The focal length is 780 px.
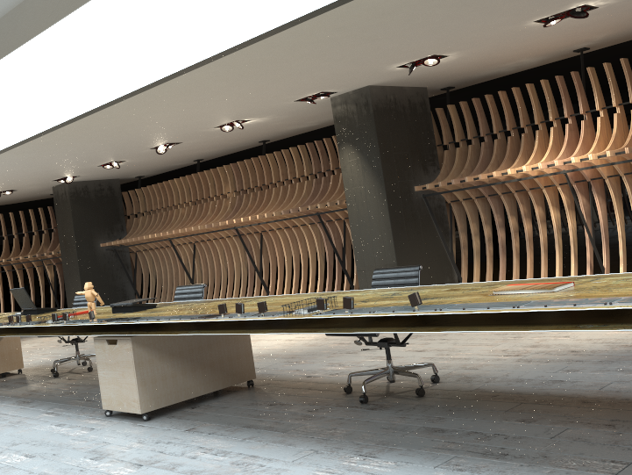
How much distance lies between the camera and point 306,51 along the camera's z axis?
675cm

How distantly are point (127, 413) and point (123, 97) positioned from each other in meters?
2.55

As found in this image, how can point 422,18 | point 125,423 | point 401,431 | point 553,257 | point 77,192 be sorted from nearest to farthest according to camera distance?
point 401,431 → point 125,423 → point 422,18 → point 77,192 → point 553,257

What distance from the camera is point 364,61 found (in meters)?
7.59

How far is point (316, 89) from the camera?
872 centimetres

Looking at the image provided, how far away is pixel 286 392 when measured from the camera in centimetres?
616

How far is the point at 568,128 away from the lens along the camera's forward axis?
8662 millimetres

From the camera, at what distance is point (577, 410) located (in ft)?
14.8

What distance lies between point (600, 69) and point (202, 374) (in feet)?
26.3

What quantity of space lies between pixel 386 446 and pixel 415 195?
5.35 m

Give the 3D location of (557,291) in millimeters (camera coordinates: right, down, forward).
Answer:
(1159, 257, 3805)

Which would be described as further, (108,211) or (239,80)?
(108,211)

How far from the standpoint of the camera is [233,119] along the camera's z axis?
996 cm

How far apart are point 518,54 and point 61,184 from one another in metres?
9.26

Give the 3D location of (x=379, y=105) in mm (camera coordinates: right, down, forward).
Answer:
(737, -1536, 9036)

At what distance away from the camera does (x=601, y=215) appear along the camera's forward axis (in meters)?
8.58

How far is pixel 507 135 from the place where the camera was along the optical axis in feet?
54.0

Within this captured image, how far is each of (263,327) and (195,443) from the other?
86 cm

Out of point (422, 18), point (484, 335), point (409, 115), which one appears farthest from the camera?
point (409, 115)

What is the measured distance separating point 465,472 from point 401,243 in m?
5.43

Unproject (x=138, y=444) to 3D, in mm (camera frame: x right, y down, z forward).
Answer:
(-1166, 1350, 5140)

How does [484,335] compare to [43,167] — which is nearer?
[484,335]

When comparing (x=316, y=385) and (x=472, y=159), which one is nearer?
(x=316, y=385)
